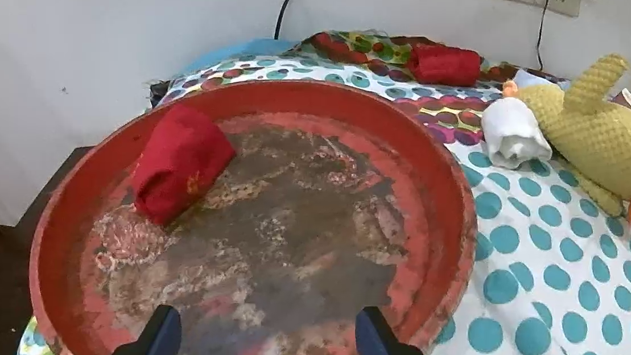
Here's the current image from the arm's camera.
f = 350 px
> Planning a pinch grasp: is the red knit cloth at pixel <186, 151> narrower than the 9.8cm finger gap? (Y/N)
Y.
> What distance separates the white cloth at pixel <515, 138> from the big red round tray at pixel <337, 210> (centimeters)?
Approx. 17.4cm.
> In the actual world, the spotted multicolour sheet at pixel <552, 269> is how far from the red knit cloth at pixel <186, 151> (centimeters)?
Approx. 29.5cm.
